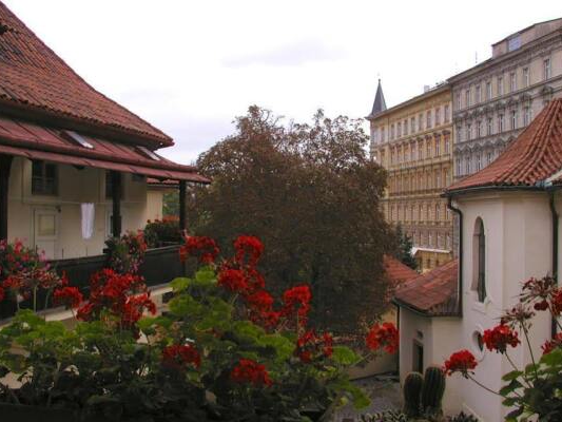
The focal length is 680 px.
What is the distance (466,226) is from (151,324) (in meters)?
17.0

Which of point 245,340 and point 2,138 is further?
point 2,138

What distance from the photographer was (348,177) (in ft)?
88.0

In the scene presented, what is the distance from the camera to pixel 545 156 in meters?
17.7

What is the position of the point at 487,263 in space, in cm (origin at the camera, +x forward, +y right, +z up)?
(1835, 560, -141)

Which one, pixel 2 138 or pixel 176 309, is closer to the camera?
pixel 176 309

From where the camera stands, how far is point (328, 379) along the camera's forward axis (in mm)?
3998

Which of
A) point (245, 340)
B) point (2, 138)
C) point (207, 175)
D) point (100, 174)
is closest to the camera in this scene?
point (245, 340)

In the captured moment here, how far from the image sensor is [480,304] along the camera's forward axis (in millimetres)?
19159

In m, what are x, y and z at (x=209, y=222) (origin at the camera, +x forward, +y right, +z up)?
(27.16, -2.84, -0.44)

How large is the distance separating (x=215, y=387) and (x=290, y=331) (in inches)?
28.6

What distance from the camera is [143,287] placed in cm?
517

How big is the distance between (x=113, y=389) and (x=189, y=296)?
685mm

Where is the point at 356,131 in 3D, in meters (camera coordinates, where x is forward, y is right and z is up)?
(27.96, 3.12, 3.27)

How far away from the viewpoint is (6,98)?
1113 cm

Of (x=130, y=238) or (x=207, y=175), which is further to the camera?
(x=207, y=175)

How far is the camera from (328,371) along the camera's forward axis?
406cm

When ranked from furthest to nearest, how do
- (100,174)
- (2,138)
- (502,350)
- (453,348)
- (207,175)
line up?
1. (207,175)
2. (453,348)
3. (100,174)
4. (2,138)
5. (502,350)

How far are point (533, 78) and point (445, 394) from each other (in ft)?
115

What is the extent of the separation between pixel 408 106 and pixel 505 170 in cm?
5212

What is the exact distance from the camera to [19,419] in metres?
4.16

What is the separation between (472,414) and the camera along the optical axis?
19.7m

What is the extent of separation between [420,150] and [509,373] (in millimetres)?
64173
